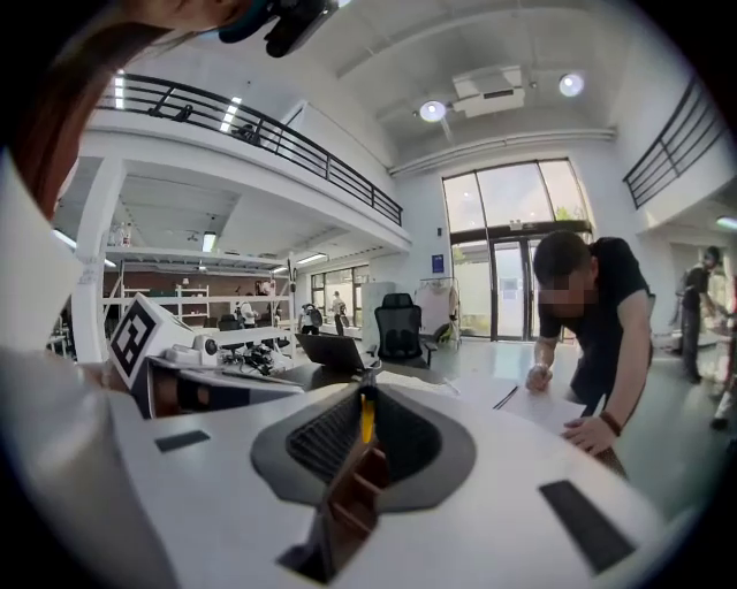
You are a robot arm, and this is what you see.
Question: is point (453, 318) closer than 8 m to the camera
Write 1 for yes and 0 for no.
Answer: 1

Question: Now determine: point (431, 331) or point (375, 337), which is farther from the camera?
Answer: Point (375, 337)

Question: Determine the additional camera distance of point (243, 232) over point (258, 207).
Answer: 0.65 m

